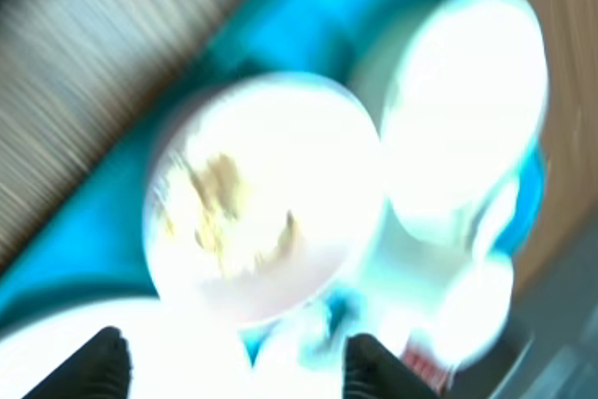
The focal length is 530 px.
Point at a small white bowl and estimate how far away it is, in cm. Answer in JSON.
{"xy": [286, 121], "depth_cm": 25.5}
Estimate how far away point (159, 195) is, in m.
0.24
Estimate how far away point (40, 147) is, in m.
0.22
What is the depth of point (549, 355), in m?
0.43
